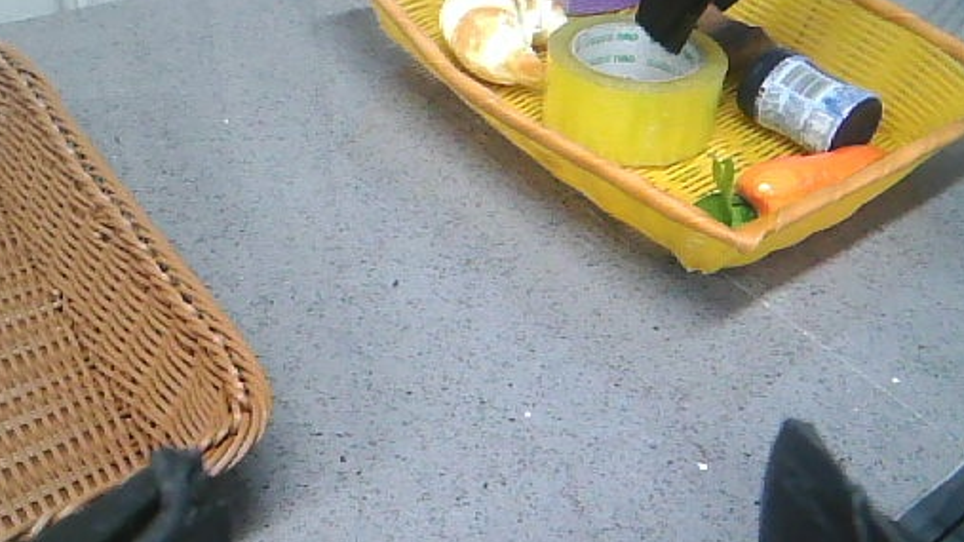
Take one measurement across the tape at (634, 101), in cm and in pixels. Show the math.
Actual size ≈ 10.1 cm
Edges: (548, 74), (713, 109)
Size in the image = √((713 − 548)² + (109 − 74)²) = 169 px
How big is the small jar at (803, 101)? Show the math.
Actual size ≈ 8.5 cm
Edges: (748, 73), (871, 137)
Size in the image = √((871 − 748)² + (137 − 73)²) = 139 px
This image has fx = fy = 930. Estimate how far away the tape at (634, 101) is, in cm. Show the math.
Depth = focal length × actual size / size in the image = 930 × 10.1 / 169 = 55.6 cm
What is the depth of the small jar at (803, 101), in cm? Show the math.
Depth = focal length × actual size / size in the image = 930 × 8.5 / 139 = 56.9 cm
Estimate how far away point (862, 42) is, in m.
0.631
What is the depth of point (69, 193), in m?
0.427
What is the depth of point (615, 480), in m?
0.399
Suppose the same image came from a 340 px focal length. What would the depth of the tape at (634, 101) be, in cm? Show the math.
Depth = focal length × actual size / size in the image = 340 × 10.1 / 169 = 20.3 cm
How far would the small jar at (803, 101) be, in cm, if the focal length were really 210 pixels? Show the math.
Depth = focal length × actual size / size in the image = 210 × 8.5 / 139 = 12.8 cm
